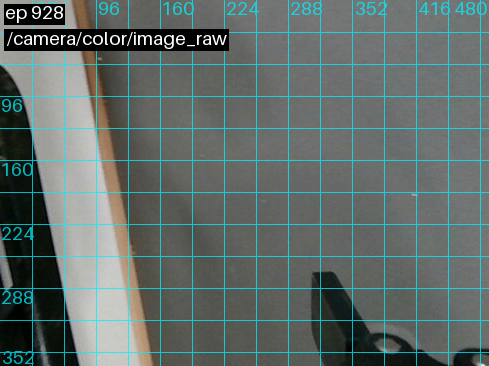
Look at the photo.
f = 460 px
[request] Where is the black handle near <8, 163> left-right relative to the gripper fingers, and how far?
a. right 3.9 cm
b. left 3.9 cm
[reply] b
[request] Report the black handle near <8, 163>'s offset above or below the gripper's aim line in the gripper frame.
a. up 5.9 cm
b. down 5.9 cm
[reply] a
